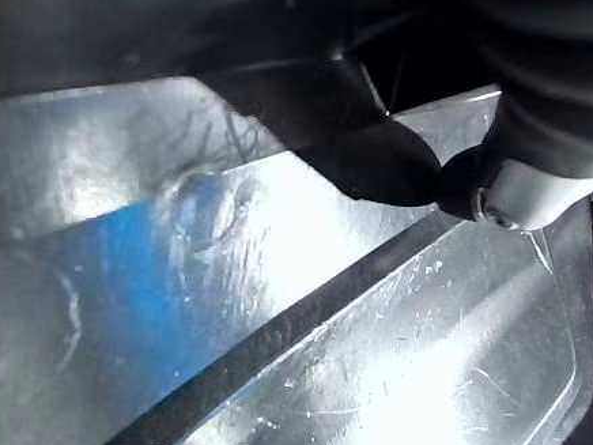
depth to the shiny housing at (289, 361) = 8.7 cm
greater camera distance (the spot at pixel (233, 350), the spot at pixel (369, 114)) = The spot at pixel (369, 114)
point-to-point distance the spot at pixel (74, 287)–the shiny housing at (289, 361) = 4.4 cm
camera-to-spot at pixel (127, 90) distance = 7.1 cm
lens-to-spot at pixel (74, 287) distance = 6.4 cm
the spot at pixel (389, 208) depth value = 10.5 cm
